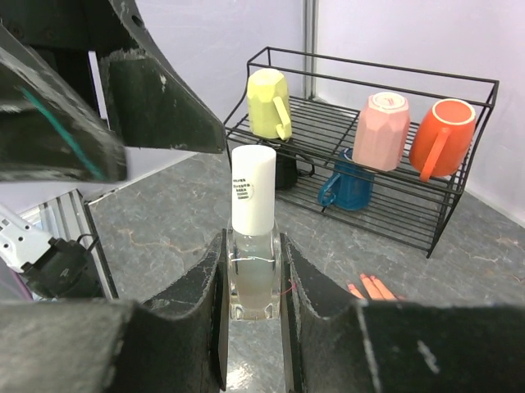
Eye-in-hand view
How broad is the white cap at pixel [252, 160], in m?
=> Approx. 0.015 metres.
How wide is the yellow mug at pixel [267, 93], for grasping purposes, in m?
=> Approx. 0.075 metres.
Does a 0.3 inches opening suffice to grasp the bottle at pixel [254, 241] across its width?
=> Nope.
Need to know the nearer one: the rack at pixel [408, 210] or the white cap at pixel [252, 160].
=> The white cap.
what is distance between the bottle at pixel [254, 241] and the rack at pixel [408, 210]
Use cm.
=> Approx. 61.4 centimetres.
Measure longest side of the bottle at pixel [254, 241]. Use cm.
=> Approx. 6.8 centimetres.
